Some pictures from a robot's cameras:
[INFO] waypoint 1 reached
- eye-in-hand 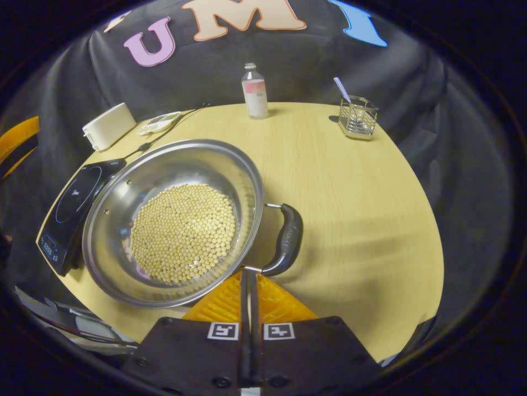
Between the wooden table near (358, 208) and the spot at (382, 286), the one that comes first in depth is the spot at (382, 286).
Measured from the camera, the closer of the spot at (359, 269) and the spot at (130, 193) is the spot at (359, 269).
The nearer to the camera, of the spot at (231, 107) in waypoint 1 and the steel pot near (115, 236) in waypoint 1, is the steel pot near (115, 236) in waypoint 1.
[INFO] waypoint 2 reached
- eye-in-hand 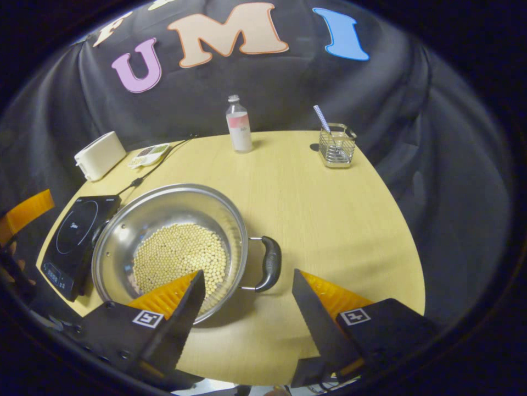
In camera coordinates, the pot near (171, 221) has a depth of 325 millimeters.
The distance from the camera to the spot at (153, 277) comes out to 245 millimeters.
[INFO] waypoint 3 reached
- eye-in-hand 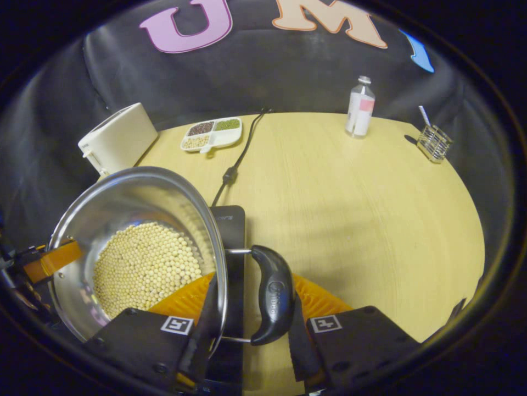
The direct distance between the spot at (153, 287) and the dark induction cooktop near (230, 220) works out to 136 millimeters.
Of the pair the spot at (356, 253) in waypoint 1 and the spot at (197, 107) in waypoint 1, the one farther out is the spot at (197, 107) in waypoint 1.
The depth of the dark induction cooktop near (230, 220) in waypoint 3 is 202 millimeters.
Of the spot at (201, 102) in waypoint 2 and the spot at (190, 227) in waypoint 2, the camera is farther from the spot at (201, 102) in waypoint 2.
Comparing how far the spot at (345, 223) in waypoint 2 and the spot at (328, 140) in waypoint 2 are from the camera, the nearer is the spot at (345, 223) in waypoint 2.
